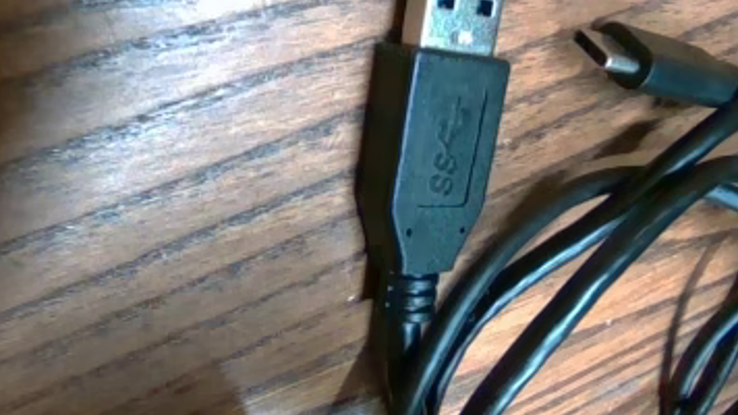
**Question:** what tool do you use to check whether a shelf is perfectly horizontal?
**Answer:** a spirit level

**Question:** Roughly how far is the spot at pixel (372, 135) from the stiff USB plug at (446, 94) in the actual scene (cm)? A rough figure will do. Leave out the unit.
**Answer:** 1

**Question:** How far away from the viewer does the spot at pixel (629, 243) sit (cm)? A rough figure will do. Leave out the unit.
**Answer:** 10

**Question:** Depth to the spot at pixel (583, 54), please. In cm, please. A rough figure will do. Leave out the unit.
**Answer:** 10

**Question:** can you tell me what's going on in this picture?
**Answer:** some black cable with usb connectors is lying on a wood-grain surface. a wide connector with a metal tip is near the middle, and a smaller, slimmer one is at the upper right. light is shining off the surface on the left.

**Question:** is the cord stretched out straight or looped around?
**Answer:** it's looped around, with several strands crossing on the right side.

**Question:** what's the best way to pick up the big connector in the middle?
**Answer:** grip it by the sides of its black plastic body rather than pulling on the cord.

